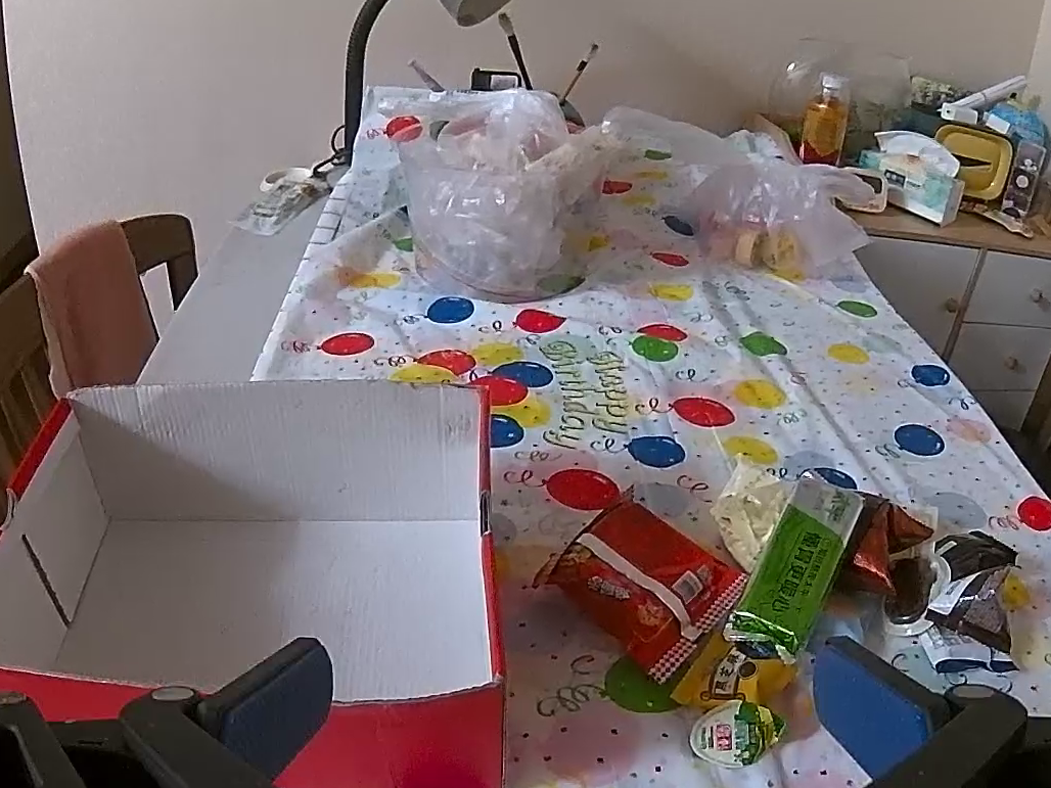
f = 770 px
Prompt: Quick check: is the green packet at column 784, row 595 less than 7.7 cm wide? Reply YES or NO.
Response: YES

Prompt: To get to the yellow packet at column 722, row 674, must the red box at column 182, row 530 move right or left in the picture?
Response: right

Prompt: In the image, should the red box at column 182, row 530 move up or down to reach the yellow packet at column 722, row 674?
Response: down

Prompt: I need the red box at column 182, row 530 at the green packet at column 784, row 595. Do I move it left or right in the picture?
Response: right

